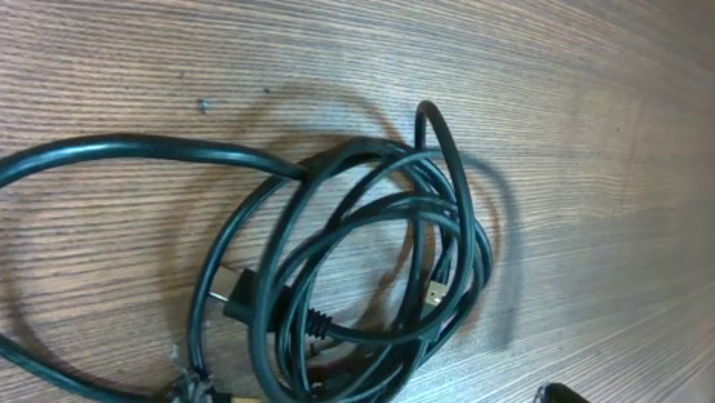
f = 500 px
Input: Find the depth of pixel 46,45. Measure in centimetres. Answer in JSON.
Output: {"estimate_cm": 16.3}
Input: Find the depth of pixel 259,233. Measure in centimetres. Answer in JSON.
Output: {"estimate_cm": 21.7}
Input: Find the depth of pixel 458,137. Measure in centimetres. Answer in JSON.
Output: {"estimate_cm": 28.3}
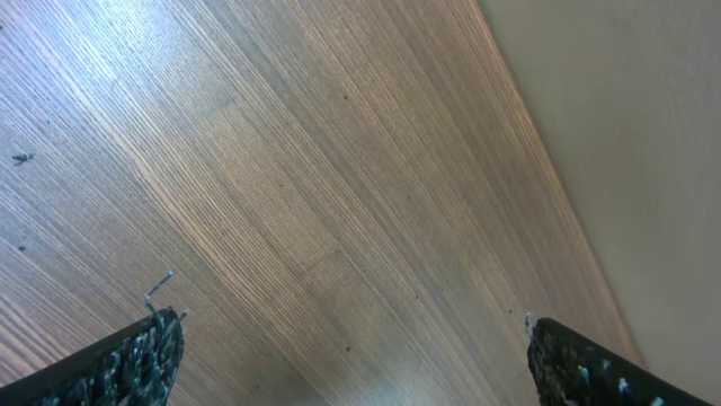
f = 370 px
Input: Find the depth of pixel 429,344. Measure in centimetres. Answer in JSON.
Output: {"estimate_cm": 40.9}
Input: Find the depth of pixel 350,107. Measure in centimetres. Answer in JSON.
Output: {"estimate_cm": 35.8}
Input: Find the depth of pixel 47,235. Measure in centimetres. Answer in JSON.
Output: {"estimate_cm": 27.1}
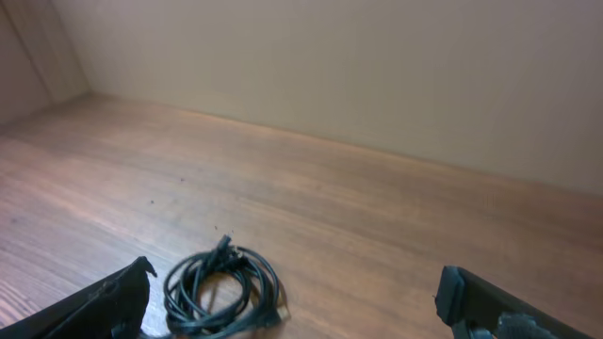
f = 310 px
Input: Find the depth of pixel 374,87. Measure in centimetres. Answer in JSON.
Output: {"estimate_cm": 56.0}
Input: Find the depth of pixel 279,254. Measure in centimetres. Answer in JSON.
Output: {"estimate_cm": 42.0}
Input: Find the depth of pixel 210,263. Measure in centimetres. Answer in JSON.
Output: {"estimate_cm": 38.3}
